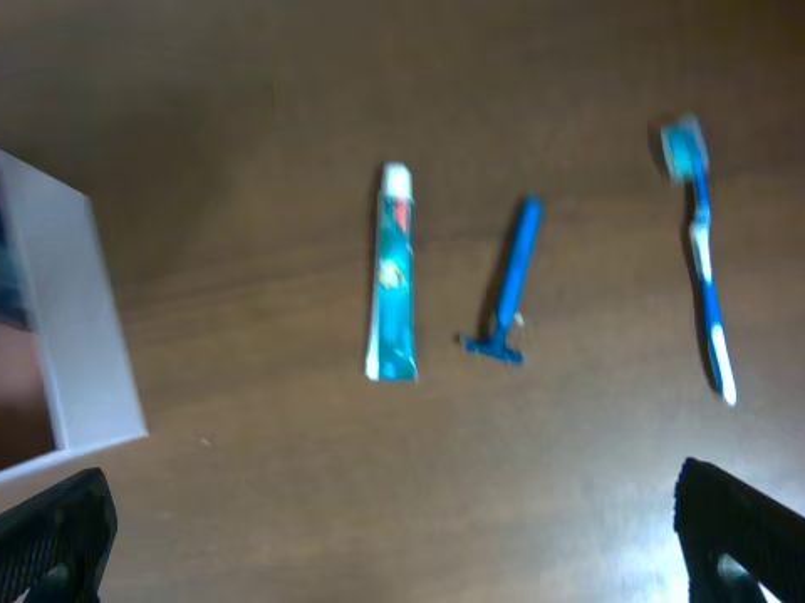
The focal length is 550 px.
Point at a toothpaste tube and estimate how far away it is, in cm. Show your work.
Position in the image: (391, 340)
Opposite edges: (391, 163), (391, 379)
Apparent size = 379 − 163 = 216 px
Physical size ≈ 15.0 cm
Depth = focal length × physical size ÷ apparent size = 550 × 15.0 ÷ 216 = 38.2 cm
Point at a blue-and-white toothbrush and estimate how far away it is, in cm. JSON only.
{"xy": [683, 136], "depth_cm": 37.5}
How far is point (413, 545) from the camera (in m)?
0.363
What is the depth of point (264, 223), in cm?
40.3
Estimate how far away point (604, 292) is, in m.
0.375
